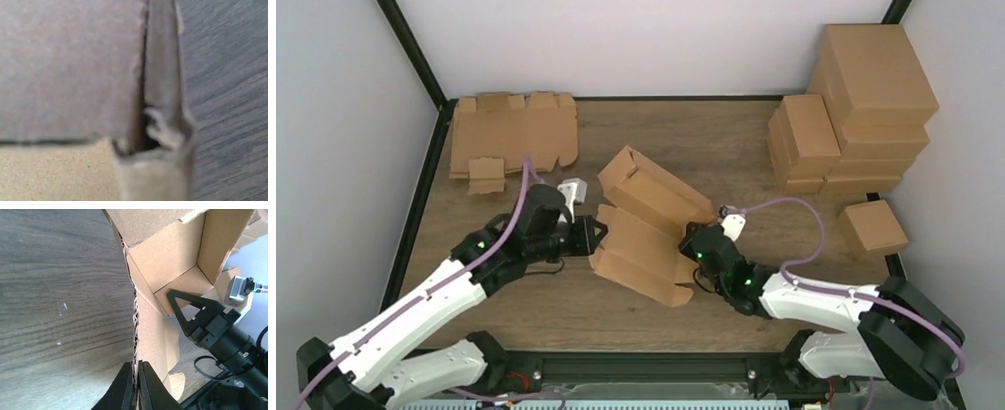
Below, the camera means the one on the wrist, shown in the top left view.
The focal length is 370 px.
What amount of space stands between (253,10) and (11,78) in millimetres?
195

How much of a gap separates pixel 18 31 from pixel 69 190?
62mm

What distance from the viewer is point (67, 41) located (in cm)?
6.4

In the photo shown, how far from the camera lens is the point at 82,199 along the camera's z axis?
117 millimetres

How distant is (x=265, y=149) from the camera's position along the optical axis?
0.624 feet

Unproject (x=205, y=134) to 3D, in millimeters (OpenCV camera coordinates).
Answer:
(43, 20, 220)

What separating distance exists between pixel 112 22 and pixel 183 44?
196 millimetres

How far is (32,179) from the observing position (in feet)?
0.370

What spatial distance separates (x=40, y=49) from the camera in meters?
0.063

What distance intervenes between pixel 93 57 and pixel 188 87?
0.612ft

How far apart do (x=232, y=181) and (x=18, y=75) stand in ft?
0.533

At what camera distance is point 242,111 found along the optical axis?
20.7cm

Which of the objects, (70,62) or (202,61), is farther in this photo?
(202,61)

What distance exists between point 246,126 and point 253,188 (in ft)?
0.112

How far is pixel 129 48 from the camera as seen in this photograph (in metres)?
0.061

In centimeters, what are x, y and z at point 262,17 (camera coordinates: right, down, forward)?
(7.7, -5.0, 21.7)

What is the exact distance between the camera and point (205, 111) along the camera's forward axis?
22.6 cm

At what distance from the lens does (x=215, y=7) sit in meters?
0.247

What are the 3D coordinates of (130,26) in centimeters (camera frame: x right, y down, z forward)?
(-0.1, -1.3, 6.5)
